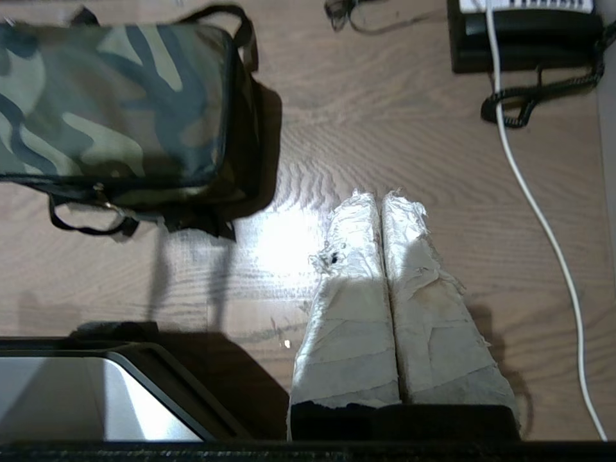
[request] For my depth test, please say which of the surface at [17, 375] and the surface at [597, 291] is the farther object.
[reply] surface at [597, 291]
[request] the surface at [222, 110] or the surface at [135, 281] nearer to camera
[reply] surface at [222, 110]
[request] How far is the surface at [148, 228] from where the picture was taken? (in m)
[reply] 0.664
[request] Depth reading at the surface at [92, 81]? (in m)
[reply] 0.503
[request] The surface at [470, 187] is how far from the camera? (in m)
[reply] 0.610
